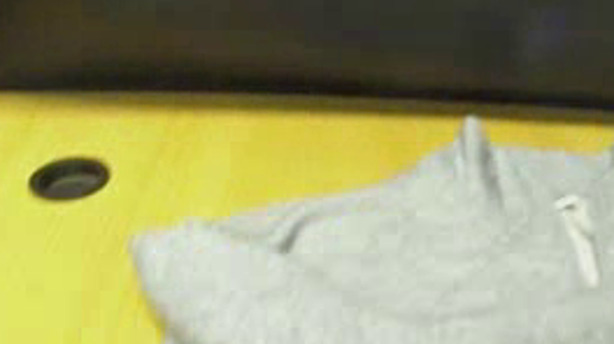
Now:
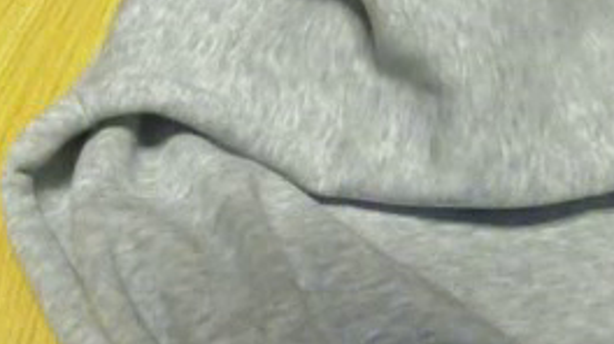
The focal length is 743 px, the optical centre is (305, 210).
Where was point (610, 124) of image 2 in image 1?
out of view
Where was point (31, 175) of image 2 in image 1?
out of view
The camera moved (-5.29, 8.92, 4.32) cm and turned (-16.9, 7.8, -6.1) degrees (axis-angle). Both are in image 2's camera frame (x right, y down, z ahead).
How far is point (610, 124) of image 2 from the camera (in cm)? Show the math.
Match in image 1: out of view, so can't triangulate
Estimated depth ~ 20.9 cm
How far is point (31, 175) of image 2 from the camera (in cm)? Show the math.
Match in image 1: out of view, so can't triangulate
Estimated depth ~ 18.3 cm
